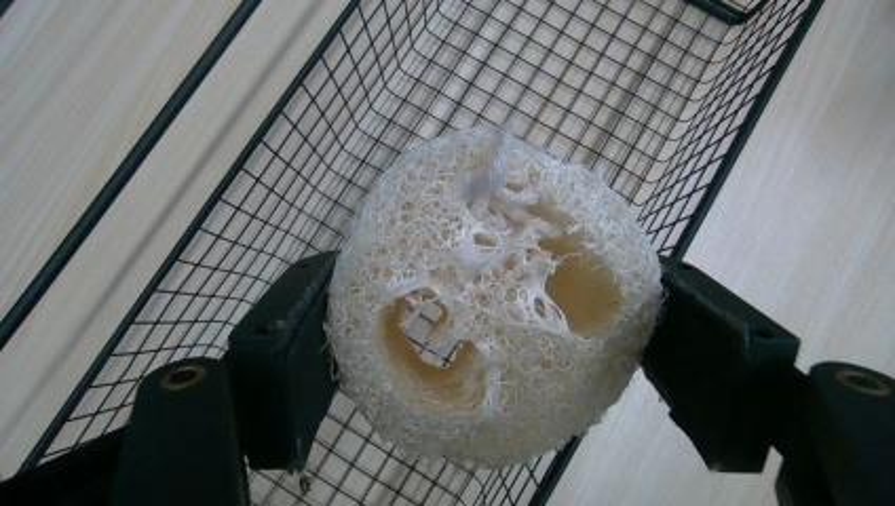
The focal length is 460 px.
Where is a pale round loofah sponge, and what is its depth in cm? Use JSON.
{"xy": [494, 289], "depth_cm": 6.9}
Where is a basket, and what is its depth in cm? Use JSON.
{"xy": [630, 83], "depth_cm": 24.5}
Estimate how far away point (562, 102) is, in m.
0.244
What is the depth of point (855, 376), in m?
0.063
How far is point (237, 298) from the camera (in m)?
0.228
